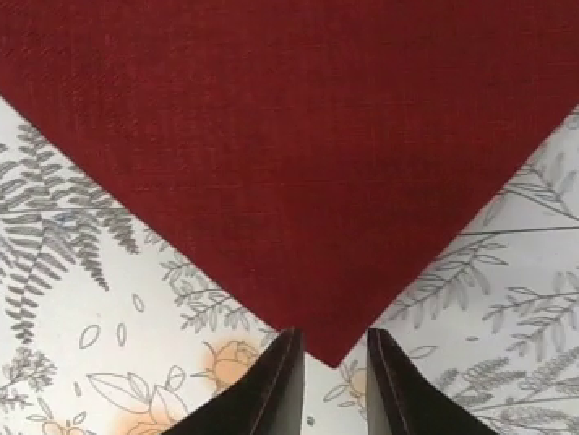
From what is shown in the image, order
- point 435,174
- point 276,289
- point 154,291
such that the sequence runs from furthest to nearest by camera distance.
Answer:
point 154,291
point 276,289
point 435,174

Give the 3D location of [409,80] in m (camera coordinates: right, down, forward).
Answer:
(0.031, -0.035, 0.166)

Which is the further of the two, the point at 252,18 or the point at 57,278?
the point at 57,278

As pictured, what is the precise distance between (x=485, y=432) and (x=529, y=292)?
0.339 ft

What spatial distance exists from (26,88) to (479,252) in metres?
0.138

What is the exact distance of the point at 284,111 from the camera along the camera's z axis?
17.7cm

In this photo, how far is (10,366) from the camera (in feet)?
0.805

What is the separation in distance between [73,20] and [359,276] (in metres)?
0.107

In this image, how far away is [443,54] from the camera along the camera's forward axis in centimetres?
16.3

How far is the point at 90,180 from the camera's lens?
0.693ft

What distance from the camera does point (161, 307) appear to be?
0.712ft

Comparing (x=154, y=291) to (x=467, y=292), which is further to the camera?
(x=154, y=291)

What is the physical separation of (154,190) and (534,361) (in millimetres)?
122

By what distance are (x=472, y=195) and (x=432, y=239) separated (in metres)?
0.017

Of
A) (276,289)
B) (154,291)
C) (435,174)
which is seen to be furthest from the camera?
(154,291)

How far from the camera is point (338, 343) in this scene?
0.191 meters

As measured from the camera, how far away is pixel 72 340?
23.3 centimetres

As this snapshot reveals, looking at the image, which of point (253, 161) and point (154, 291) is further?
point (154, 291)

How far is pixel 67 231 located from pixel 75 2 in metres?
0.074

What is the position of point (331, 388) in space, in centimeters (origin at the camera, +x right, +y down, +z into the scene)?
(1.4, 5.6, 20.6)

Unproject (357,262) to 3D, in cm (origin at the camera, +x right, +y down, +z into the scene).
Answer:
(2.0, 1.3, 18.2)

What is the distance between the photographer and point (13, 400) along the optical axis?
25.1cm

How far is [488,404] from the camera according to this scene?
19.0cm
